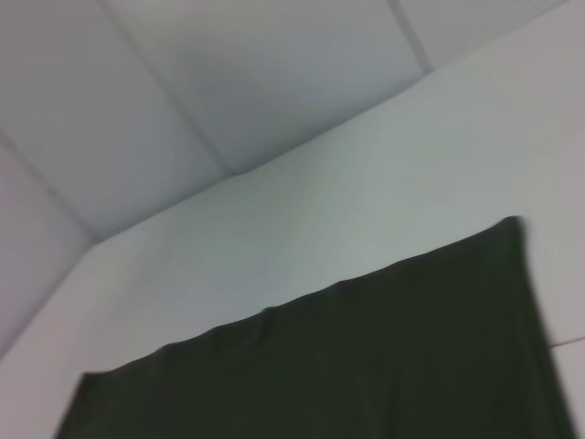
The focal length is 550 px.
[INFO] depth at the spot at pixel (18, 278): 40.4 inches
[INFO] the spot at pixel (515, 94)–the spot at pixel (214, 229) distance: 17.8 inches
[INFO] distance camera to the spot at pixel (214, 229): 33.0 inches
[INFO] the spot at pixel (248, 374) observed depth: 19.2 inches
